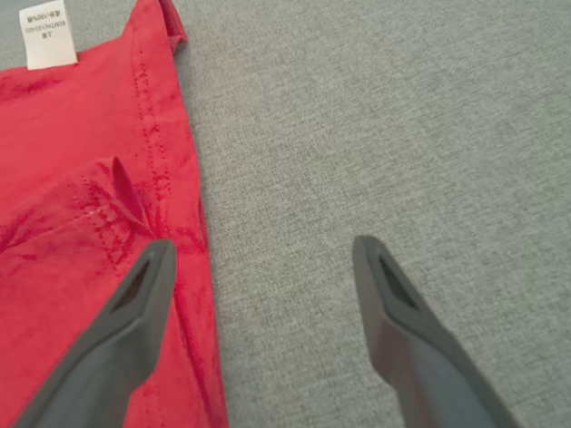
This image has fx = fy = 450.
**How broad is the tag?**
25 mm

**How far from the camera would you say the tag is?**
227 mm

